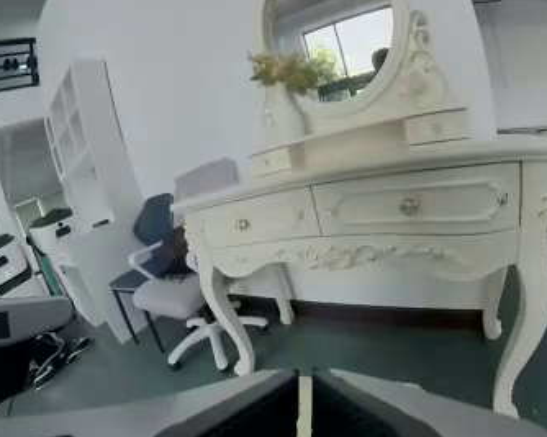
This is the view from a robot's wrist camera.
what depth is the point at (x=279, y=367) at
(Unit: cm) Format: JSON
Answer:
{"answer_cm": 93.2}
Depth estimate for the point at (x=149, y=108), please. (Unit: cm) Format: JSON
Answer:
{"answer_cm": 134.3}
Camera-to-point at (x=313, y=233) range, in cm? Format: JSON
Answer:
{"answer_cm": 55.1}
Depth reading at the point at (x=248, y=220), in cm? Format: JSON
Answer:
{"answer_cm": 62.4}
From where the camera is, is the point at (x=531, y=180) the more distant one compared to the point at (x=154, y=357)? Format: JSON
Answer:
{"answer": false}
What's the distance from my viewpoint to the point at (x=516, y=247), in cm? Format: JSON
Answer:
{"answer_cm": 31.6}
